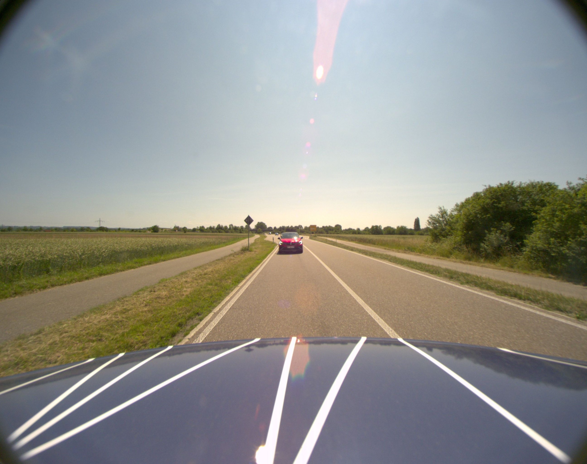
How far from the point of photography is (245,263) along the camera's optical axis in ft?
35.4

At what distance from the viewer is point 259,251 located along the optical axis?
1786 centimetres

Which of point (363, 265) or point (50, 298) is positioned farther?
point (363, 265)

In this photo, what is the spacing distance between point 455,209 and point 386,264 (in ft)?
66.7

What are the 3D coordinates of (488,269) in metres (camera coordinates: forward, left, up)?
(11.26, -10.61, -1.93)

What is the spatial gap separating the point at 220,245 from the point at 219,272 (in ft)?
59.5

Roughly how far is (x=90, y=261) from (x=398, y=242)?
29280 millimetres

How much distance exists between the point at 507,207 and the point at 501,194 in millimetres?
982

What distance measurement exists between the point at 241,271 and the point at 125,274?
5.20m

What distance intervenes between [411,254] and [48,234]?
93668 mm

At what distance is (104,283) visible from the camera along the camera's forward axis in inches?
299

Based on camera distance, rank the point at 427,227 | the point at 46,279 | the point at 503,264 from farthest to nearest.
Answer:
the point at 427,227, the point at 503,264, the point at 46,279

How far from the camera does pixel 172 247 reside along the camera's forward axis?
15.9 meters

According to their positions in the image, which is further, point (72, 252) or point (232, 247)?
point (232, 247)

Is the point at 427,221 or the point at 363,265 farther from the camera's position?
the point at 427,221

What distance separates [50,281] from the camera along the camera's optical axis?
23.6ft

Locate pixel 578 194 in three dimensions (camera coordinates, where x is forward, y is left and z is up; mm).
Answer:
(8284, -11386, 1589)

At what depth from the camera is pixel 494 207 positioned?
13.9m

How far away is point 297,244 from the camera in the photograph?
1491 centimetres

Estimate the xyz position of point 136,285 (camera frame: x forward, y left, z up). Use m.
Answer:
(7.24, 5.56, -1.79)

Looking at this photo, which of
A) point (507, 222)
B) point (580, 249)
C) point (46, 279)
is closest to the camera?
point (46, 279)

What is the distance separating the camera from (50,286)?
6.57 meters

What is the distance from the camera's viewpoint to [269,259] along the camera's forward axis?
1286 cm
